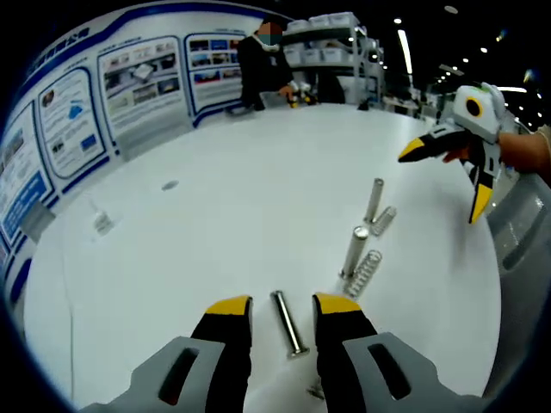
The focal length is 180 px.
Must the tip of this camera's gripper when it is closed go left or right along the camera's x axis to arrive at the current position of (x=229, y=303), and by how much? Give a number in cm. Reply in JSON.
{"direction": "left", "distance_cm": 3.1}

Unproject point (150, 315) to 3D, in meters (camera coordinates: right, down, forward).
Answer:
(-0.129, 0.106, 0.128)

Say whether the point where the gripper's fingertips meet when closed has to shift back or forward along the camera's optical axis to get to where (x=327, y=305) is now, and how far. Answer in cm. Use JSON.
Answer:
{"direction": "back", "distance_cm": 2.9}

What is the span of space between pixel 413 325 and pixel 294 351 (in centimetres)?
10.6

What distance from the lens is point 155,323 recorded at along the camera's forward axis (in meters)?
0.121

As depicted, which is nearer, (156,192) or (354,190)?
(354,190)

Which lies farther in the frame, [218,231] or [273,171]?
[273,171]

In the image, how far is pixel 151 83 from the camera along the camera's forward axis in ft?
3.842

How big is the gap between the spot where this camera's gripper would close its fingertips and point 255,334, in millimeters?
47

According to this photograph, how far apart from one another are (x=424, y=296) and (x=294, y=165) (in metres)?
0.308

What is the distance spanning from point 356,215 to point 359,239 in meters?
0.110

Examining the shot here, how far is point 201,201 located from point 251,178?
0.099 meters

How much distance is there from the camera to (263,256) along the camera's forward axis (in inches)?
7.27

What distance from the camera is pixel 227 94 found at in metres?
1.889

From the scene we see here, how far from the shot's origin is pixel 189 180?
34.6 centimetres

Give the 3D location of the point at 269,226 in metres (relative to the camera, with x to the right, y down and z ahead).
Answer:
(-0.010, 0.020, 0.220)

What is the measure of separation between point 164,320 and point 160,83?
2.112 m

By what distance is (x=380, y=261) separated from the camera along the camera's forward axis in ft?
0.527

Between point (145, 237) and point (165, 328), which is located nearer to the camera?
point (165, 328)

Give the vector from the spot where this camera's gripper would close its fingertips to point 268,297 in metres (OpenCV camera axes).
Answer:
(-0.012, 0.018, 0.033)

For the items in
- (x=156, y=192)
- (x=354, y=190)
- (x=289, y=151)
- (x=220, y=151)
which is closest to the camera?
(x=354, y=190)

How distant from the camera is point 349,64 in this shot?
1.532 meters

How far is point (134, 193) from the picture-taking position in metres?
0.341

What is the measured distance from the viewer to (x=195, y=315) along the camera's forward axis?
0.134 m

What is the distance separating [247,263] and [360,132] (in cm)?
59.3

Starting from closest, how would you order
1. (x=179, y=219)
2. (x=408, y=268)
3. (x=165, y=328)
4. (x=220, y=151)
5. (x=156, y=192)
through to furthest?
(x=165, y=328) < (x=408, y=268) < (x=179, y=219) < (x=156, y=192) < (x=220, y=151)

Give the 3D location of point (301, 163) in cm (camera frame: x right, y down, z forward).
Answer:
(4.7, -9.5, 35.5)
